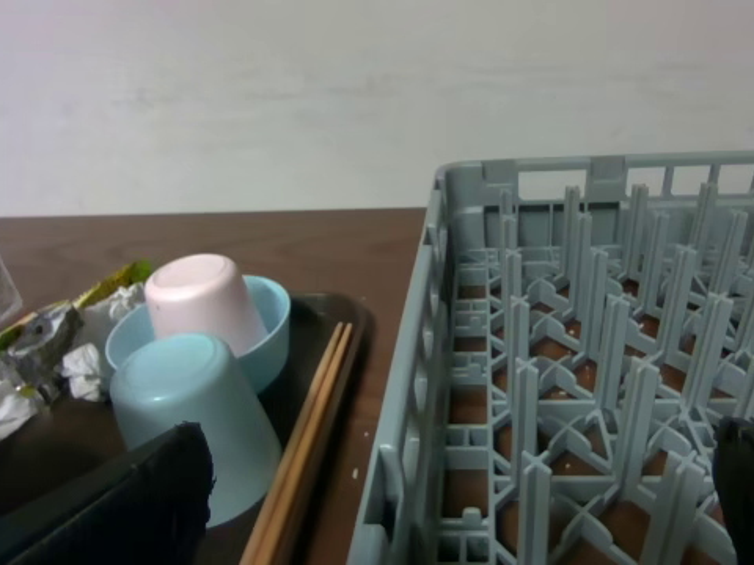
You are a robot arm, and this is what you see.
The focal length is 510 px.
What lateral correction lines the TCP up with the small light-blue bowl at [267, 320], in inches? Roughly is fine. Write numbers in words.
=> Left five inches
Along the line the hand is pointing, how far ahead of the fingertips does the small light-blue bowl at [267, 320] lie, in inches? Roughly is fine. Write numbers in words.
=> Ten inches
